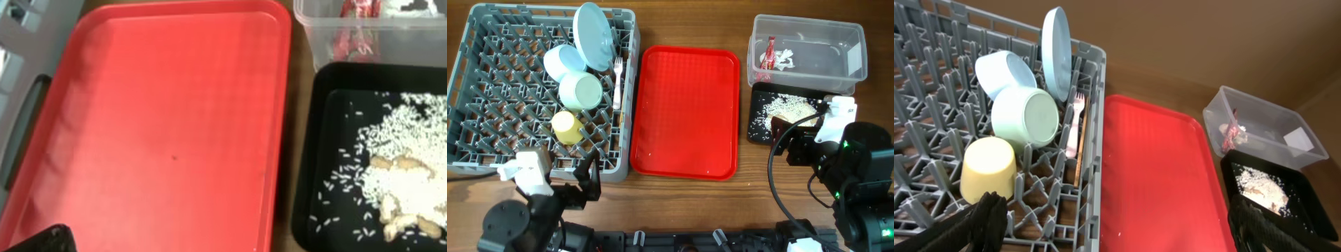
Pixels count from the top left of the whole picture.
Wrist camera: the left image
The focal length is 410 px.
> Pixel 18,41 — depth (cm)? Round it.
That's 50cm.
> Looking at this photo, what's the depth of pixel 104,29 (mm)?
Roughly 563mm.
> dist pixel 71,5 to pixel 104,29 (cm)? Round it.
Straight line: 6cm.
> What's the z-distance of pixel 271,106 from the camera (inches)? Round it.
Somewhere near 17in.
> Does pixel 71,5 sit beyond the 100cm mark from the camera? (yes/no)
No
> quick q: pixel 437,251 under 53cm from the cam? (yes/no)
Yes
